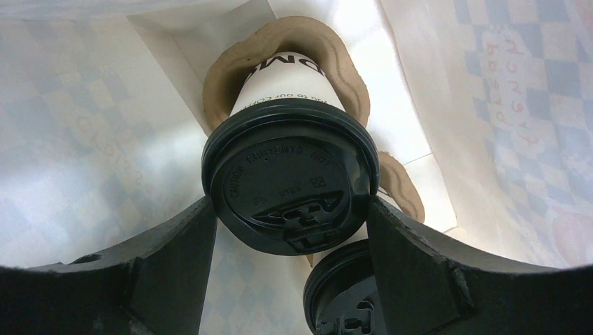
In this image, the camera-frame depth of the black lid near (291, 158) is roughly 13.4 centimeters.
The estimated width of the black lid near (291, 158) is 8.3 centimeters.
